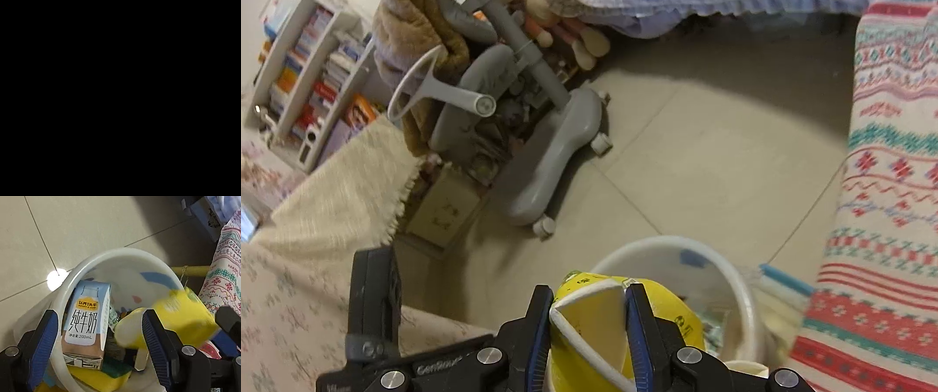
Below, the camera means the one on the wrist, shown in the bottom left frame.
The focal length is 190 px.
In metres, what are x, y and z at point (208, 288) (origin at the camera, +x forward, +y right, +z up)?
(0.349, 0.173, 0.007)

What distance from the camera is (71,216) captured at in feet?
1.834

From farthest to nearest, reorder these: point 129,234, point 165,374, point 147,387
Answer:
point 129,234, point 147,387, point 165,374

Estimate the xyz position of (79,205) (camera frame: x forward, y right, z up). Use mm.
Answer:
(578, -136, 293)

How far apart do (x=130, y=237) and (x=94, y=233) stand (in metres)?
0.143

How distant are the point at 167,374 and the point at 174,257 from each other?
74.5cm

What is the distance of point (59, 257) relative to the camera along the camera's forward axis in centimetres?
52.1

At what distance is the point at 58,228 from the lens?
1.742 ft

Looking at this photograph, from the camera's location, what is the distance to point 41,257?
19.45 inches

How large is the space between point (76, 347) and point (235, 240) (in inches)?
17.06

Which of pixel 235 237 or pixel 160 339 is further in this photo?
pixel 235 237

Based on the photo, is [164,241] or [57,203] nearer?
[57,203]

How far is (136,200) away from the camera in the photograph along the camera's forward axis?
0.713m

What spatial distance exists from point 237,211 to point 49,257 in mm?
588

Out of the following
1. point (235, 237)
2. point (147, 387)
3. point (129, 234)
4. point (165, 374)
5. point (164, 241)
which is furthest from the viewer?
point (164, 241)

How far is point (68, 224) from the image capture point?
54.8 cm

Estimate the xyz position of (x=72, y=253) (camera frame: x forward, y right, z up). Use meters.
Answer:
(0.545, -0.142, 0.119)

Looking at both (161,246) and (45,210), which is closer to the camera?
(45,210)

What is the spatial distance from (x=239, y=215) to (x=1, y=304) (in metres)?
0.727

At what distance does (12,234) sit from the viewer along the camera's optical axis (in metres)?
0.456

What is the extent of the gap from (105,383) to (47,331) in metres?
0.161

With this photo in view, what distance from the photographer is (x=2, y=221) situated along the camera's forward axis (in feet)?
1.448

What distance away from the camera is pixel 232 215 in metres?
0.493
